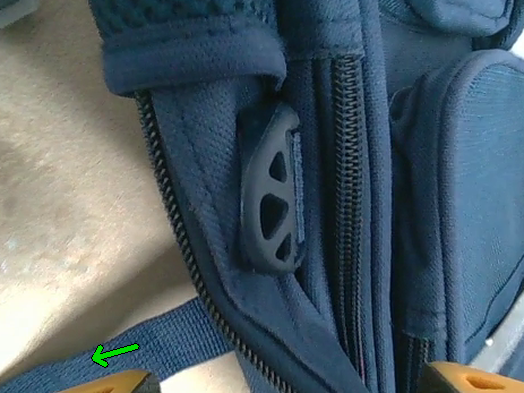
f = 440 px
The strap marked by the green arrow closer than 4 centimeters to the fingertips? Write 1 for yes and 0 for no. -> 0
